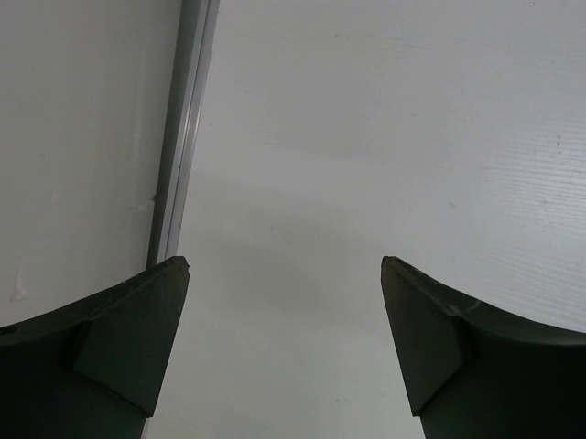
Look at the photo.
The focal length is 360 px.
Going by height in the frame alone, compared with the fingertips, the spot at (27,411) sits lower.
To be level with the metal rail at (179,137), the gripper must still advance 0.254 metres.
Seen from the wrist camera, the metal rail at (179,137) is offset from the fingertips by 0.127 metres left.
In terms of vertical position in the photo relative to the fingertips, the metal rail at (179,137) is further up.
